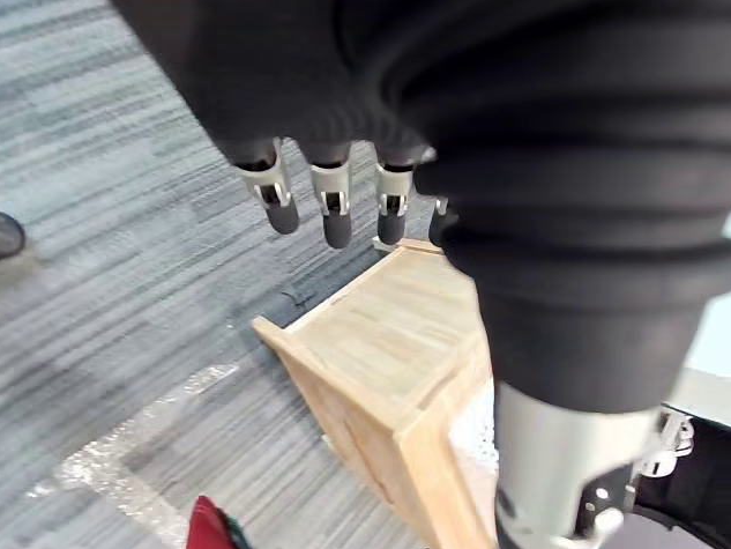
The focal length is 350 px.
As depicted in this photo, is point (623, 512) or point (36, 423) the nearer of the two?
point (623, 512)

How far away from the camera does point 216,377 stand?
62.2 cm

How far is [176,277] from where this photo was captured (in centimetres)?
55.2

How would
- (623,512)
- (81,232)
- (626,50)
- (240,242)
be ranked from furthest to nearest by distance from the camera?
(240,242)
(81,232)
(623,512)
(626,50)

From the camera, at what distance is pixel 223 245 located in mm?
586

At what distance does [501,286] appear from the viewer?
0.062 meters

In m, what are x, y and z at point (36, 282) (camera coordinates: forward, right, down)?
(0.461, -0.425, 0.011)

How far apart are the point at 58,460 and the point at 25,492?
0.055 metres

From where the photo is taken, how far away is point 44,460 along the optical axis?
1.618 ft

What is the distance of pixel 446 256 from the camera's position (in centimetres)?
7.2

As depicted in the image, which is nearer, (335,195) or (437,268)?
(335,195)

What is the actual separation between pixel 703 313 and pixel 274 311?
2.149 ft

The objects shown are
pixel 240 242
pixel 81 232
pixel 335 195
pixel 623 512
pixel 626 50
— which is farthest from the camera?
pixel 240 242

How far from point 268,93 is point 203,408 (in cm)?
66.4

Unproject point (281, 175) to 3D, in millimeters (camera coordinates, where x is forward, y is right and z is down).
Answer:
(144, -34, -40)

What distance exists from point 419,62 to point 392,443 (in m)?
0.370

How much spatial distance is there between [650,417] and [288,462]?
2.719 ft

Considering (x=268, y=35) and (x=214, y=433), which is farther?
(x=214, y=433)

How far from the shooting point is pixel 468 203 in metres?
0.063

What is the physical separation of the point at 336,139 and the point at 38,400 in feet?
2.035

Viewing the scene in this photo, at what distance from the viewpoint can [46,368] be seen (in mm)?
480

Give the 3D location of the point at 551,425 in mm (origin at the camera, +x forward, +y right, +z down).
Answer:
(67, 36, 30)

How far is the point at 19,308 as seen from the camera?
1.490 ft
